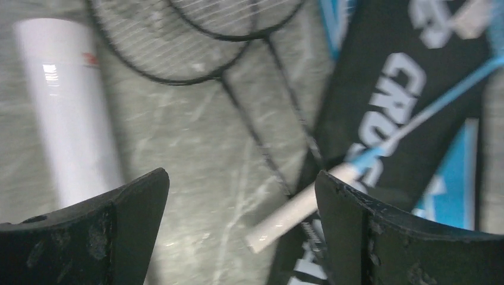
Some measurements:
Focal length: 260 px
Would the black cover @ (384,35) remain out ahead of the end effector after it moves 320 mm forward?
No
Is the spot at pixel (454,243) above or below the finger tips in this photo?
Below
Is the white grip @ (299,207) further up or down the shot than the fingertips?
Down
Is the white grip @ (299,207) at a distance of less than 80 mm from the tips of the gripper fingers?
No
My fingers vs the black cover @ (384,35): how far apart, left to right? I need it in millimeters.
Right: 176 mm
